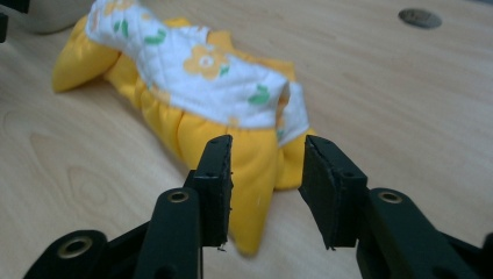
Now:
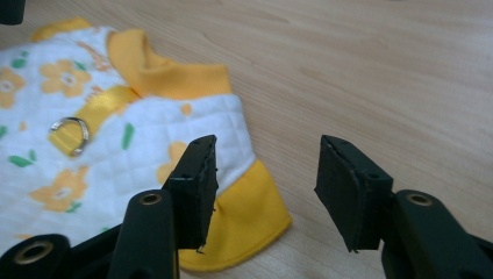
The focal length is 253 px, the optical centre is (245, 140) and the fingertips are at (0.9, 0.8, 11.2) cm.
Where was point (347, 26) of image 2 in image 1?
[382, 46]
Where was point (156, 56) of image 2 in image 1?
[240, 52]
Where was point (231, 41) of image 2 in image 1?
[291, 48]
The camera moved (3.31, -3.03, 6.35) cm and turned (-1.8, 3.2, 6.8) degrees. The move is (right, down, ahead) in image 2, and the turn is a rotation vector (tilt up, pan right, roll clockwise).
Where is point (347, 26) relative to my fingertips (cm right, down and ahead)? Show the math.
Same point in image 1: (382, 46)
Lens distortion: small
With the camera's turn undone = (382, 46) rotated by (1.8, -3.2, -6.8) degrees = (354, 25)
Parallax in x = 354 - 347 = 7 px, too small to triangulate
Depth: about 21.1 cm
Right of the camera = (x - centre x) * depth / focal length = (347 - 245) * 21.1 / 253 = 8.5 cm
Down from the camera = (y - centre y) * depth / focal length = (26 - 140) * 21.1 / 253 = -9.5 cm
From the fingertips = (right, down, depth) - fingertips = (8.5, -9.5, 21.1) - (0.9, 0.8, 11.2) = (7.6, -10.3, 9.9) cm
Between the fingers? no
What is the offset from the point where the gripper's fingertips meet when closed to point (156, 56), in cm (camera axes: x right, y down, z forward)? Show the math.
Same point in image 1: (240, 52)
Lens distortion: small
With the camera's turn undone = (240, 52) rotated by (1.8, -3.2, -6.8) degrees = (215, 45)
Parallax in x = 215 - 156 = 59 px
Pixels from centre = 215 - 245 = -30 px
Depth = (focal length * move right - pixels from centre * move ahead) / parallax = (253 * 3.31 - (-30) * 6.35) / 59 = (837.43 - (-190.5)) / 59 = 1027.93 / 59 = 17.4 cm
Right of the camera = (x - centre x) * depth / focal length = (156 - 245) * 17.4 / 253 = -6.1 cm
Down from the camera = (y - centre y) * depth / focal length = (56 - 140) * 17.4 / 253 = -5.8 cm
From the fingertips = (right, down, depth) - fingertips = (-6.1, -5.8, 17.4) - (0.9, 0.8, 11.2) = (-7.0, -6.6, 6.2) cm
Between the fingers? no
